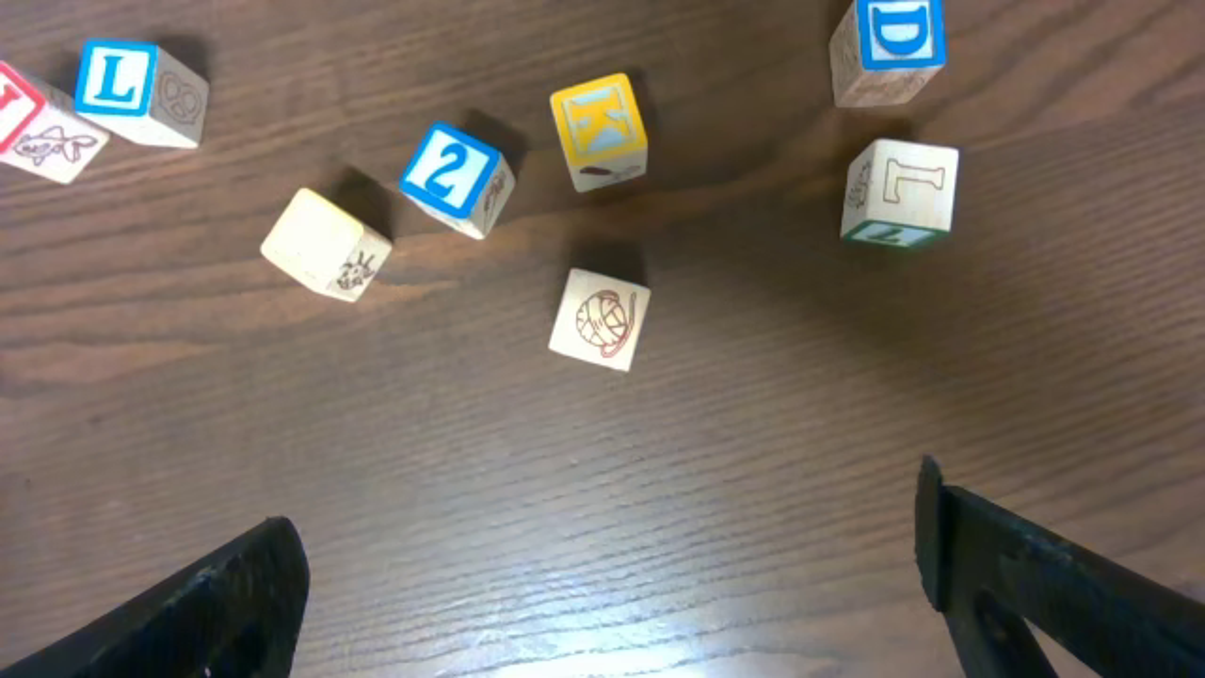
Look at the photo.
Query: Is the drawing-faced cube at <900, 172> on the right-hand or left-hand side of the pale-topped wooden cube at <324, 247> in this picture? Answer in JSON.
Result: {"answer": "right"}
Query: Estimate the width of the pale-topped wooden cube at <324, 247>: is it below 2 inches? Answer in JSON.
Result: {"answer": true}
